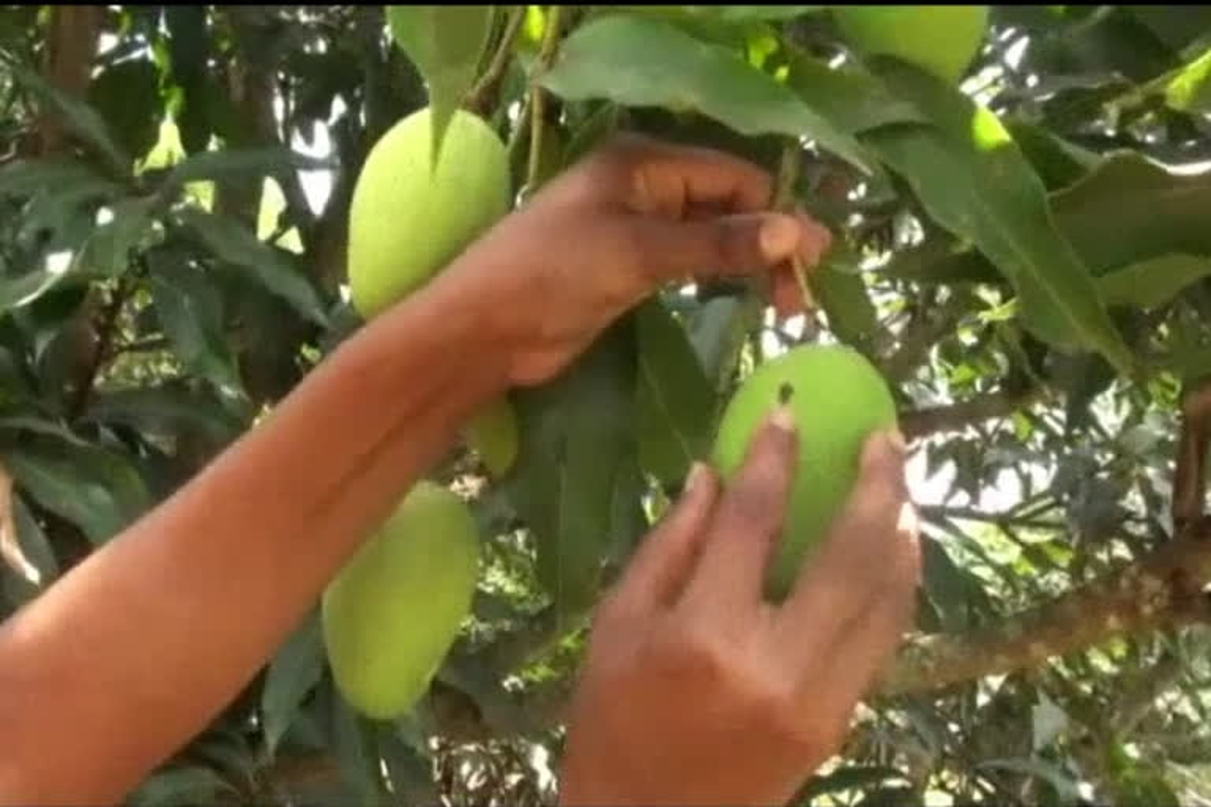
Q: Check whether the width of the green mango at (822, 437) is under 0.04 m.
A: Nope.
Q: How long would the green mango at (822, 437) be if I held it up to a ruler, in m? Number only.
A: 0.11
